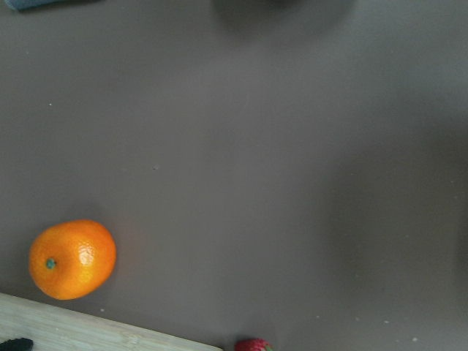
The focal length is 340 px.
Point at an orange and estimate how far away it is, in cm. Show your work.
Pixel: (71, 259)
Endpoints: (60, 223), (84, 294)
Apparent size = √((84 − 60)² + (294 − 223)²) = 75 px
True size ≈ 6.9 cm
Distance = focal length × true size / apparent size = 340 × 6.9 / 75 = 31.3 cm
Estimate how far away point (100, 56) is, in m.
0.358
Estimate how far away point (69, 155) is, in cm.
36.1
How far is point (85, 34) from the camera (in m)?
0.364
